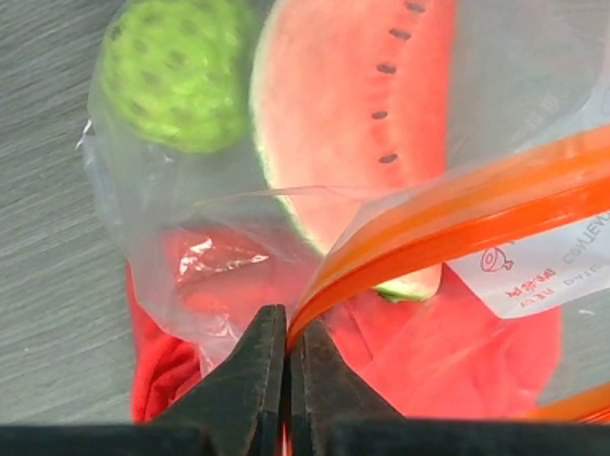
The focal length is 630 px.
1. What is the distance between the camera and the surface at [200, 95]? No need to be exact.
About 26 centimeters
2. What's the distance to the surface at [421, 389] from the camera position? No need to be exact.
About 29 centimeters
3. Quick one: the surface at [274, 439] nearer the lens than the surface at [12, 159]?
Yes
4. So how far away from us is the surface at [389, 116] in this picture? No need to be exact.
About 25 centimeters
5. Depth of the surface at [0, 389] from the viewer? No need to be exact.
About 36 centimeters
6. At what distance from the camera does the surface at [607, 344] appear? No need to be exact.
About 37 centimeters
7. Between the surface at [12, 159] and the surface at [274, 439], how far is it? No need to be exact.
About 29 centimeters
